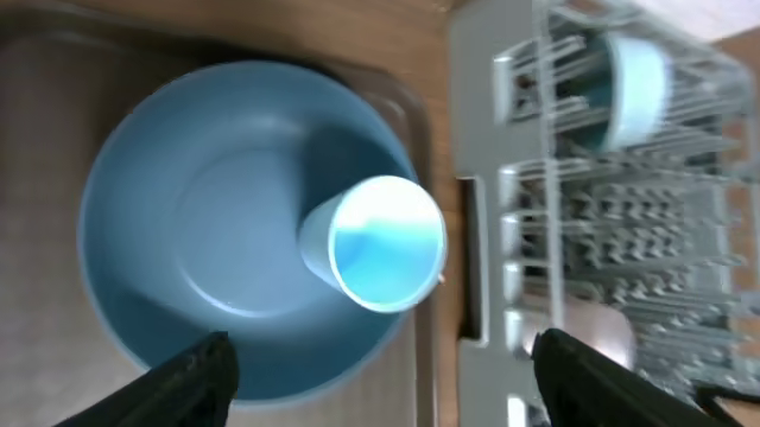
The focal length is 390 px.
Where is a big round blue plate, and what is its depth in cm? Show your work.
Position in the image: (179, 239)
Opposite edges: (234, 340), (260, 62)
Size in the image = sqrt((260 - 234)**2 + (340 - 62)**2) = 279 px
Actual size ~ 17.4 cm
Depth = focal length * actual size / size in the image = 390 * 17.4 / 279 = 24.3 cm
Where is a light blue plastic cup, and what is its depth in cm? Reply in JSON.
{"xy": [382, 242], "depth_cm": 26.9}
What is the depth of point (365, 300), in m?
0.210
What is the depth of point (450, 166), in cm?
36.5
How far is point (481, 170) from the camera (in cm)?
33.9
